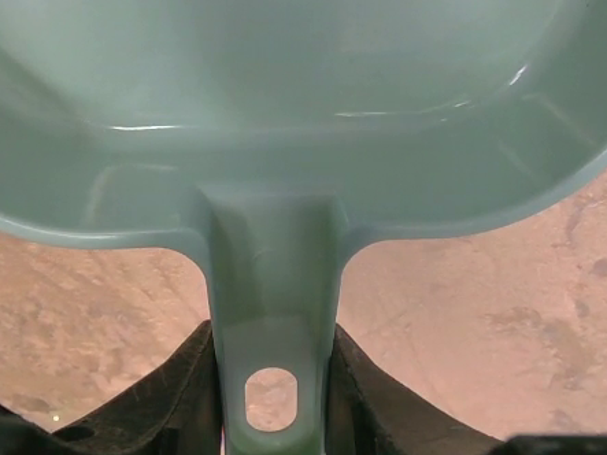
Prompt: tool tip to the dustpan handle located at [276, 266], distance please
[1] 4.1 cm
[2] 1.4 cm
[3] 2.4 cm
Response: [1] 4.1 cm

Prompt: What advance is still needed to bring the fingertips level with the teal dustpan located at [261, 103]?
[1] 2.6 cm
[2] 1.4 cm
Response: [1] 2.6 cm

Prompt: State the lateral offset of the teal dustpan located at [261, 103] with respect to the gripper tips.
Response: left: 0.3 cm

